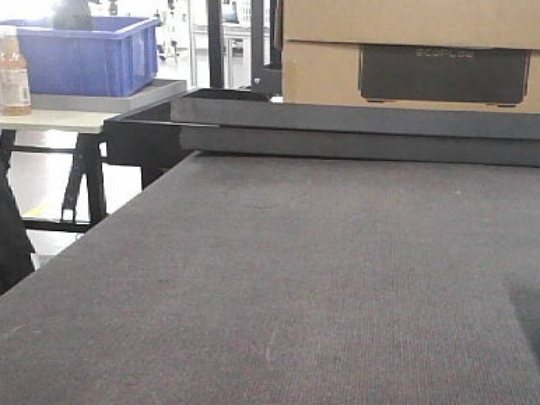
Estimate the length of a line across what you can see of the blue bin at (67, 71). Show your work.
Physical size: about 13.9 cm
Edge pixels: (67, 30), (67, 94)
Apparent size = 94 - 30 = 64 px
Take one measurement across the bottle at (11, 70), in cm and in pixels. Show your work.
Physical size: about 17.9 cm
Edge pixels: (8, 27), (16, 114)
Apparent size = sqrt((16 - 8)^2 + (114 - 27)^2) = 87 px
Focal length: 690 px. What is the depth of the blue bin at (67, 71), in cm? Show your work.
Depth = focal length * physical size / apparent size = 690 * 13.9 / 64 = 149.9 cm
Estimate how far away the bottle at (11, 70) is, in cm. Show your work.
Depth = focal length * physical size / apparent size = 690 * 17.9 / 87 = 142.0 cm
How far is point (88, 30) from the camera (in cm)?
162.1
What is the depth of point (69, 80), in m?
1.587
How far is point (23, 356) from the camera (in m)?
0.462
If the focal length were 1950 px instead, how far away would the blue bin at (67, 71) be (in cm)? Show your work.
Depth = focal length * physical size / apparent size = 1950 * 13.9 / 64 = 423.5 cm
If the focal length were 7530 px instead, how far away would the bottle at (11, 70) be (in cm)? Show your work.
Depth = focal length * physical size / apparent size = 7530 * 17.9 / 87 = 1549.3 cm
